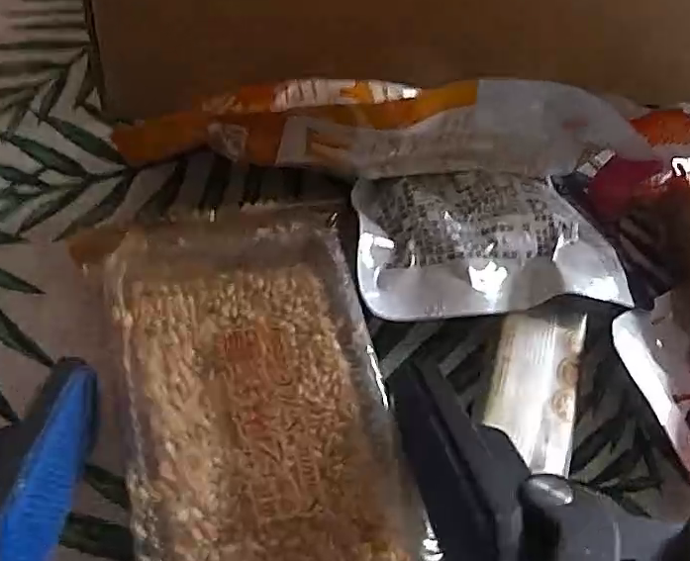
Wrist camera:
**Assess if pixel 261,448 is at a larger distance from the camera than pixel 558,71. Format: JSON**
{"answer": false}

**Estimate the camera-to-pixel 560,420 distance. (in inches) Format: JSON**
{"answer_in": 4.8}

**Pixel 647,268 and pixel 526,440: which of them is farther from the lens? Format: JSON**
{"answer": "pixel 647,268"}

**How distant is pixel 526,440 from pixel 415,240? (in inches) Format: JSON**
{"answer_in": 2.0}

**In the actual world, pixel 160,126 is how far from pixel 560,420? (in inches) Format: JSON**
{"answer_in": 4.3}

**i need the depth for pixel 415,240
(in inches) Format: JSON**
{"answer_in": 5.3}

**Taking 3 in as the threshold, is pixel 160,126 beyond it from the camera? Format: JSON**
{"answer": true}

